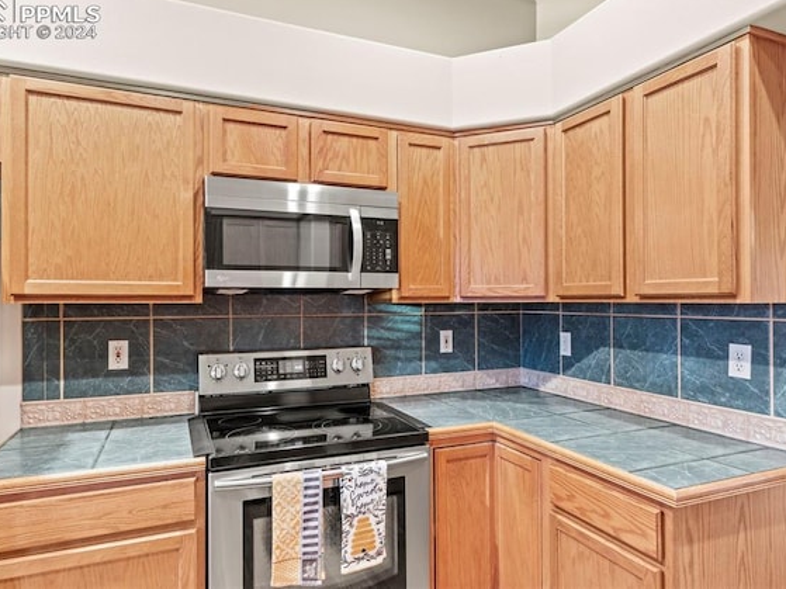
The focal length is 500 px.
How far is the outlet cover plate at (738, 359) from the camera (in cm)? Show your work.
Endpoints: (739, 343), (739, 378)
Physical size ≈ 11.6 cm
Size in pixels = 378 - 343 = 35 px
Depth = focal length · physical size / size in pixels = 500 · 11.6 / 35 = 165.7 cm
